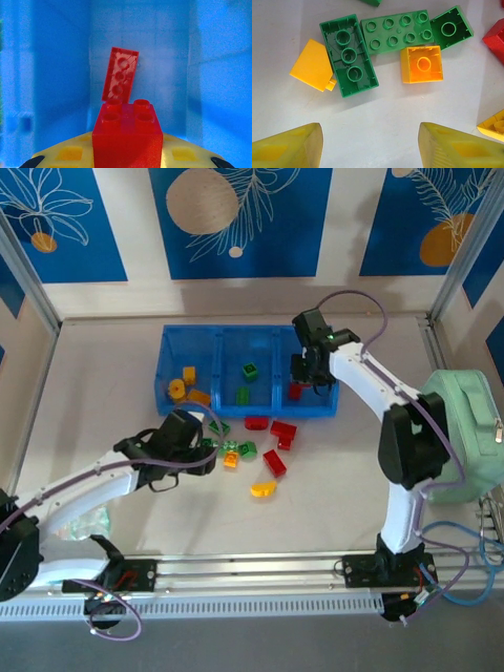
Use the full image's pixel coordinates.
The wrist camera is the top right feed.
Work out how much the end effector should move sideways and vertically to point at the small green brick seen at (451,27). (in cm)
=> right: 7.7, up: 2.6
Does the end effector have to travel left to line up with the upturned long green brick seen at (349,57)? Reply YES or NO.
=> YES.
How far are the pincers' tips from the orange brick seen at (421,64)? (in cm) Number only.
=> 9.3
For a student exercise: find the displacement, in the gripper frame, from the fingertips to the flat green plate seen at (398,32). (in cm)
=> right: 2.5, up: 2.5, forward: 9.0
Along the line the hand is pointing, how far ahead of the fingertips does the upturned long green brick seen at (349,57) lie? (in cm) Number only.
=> 7.5
